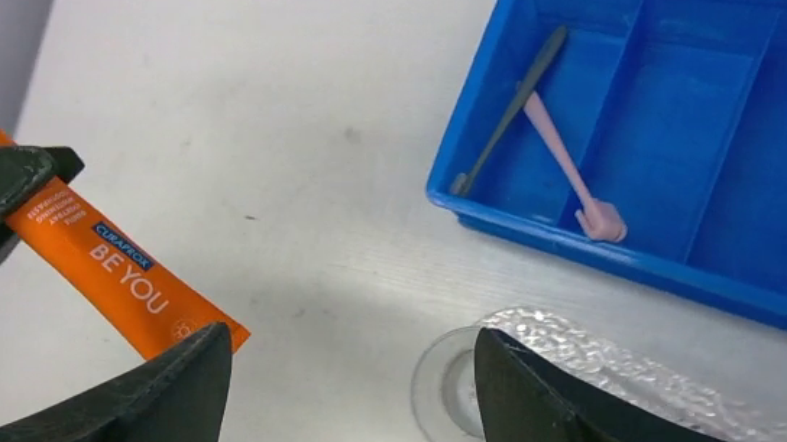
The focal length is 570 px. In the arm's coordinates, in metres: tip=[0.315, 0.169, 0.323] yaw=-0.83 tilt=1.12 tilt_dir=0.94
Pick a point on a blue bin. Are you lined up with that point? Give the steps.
Blue bin: pixel (685, 90)
Going straight down, the gripper lands at: (516, 368)
Error right in the image ≈ 0.137 m
Error up in the image ≈ 0.204 m
Image right, in the arm's axes = (cos(yaw), sin(yaw)) = (cos(-0.83), sin(-0.83)) = (0.675, -0.738)
Image up, in the arm's axes = (-sin(yaw), cos(yaw)) = (0.738, 0.675)
Move = error right × image right + error up × image up = 0.137 × (0.675, -0.738) + 0.204 × (0.738, 0.675) = (0.243, 0.037) m
Goal = tip + move = (0.315, 0.169) + (0.243, 0.037) = (0.558, 0.206) m
Distance to move = √(0.243² + 0.037²) = 0.246 m
Lined up (within 0.02 m)? 0.246 ≥ 0.02, so no
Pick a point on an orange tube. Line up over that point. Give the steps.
Orange tube: pixel (154, 309)
Going straight down, the gripper lands at: (516, 368)
Error right in the image ≈ -0.123 m
Error up in the image ≈ 0.020 m
Image right, in the arm's axes = (cos(yaw), sin(yaw)) = (cos(-0.83), sin(-0.83)) = (0.675, -0.738)
Image up, in the arm's axes = (-sin(yaw), cos(yaw)) = (0.738, 0.675)
Move = error right × image right + error up × image up = -0.123 × (0.675, -0.738) + 0.020 × (0.738, 0.675) = (-0.068, 0.104) m
Goal = tip + move = (0.315, 0.169) + (-0.068, 0.104) = (0.247, 0.273) m
Distance to move = √((-0.068)² + 0.104²) = 0.124 m
Lined up before the move (within 0.02 m)? 0.124 ≥ 0.02, so no
